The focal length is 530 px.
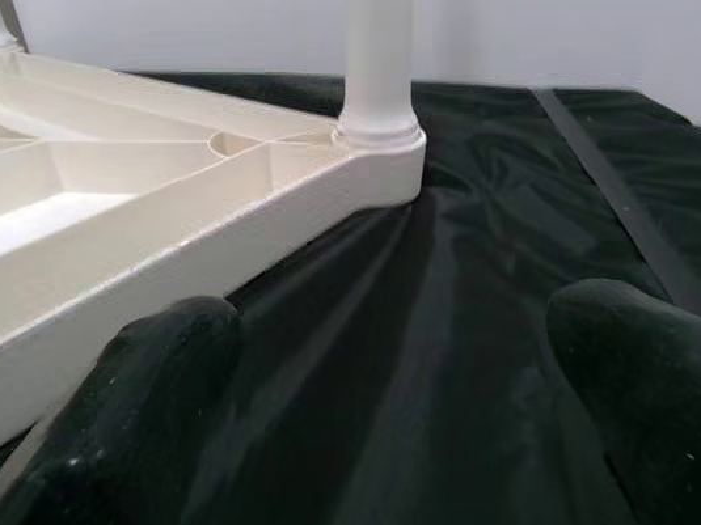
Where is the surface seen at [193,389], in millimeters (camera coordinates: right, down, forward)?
(-24, 19, 79)

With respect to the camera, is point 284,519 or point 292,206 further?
point 292,206

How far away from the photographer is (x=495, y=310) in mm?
253

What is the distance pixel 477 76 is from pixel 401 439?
0.442 m

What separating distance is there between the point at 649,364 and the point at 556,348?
0.089 ft

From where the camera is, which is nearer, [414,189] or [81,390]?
[81,390]

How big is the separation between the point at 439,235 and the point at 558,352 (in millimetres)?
225

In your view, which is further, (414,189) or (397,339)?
(414,189)

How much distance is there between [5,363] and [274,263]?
5.26 inches

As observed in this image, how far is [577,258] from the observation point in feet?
0.977

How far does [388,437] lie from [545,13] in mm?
468

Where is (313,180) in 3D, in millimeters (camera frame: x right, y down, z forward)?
(-20, -45, 283)

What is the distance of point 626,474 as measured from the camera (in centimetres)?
7.6

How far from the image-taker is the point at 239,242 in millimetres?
251

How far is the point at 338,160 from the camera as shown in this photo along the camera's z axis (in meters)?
0.301

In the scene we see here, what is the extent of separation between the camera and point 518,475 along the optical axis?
173 millimetres

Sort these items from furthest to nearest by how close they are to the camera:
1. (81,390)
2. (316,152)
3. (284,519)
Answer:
(316,152) → (284,519) → (81,390)

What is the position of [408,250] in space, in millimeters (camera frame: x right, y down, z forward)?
(33, -7, 302)

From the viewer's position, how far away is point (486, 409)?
0.651 feet

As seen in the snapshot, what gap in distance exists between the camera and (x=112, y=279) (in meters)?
0.201

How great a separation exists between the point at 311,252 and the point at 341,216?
35 mm

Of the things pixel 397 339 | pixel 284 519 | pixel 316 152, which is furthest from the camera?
pixel 316 152

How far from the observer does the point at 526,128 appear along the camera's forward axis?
502 mm
